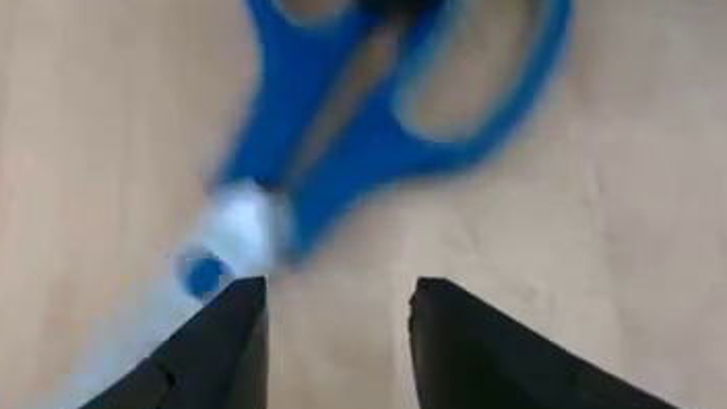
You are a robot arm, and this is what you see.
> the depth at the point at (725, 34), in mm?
173
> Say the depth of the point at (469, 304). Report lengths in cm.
9.7
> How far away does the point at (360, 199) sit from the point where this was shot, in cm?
15.2
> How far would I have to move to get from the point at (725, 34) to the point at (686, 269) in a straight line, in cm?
6.0
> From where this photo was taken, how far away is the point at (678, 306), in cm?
15.3
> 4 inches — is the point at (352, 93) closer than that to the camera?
Nope
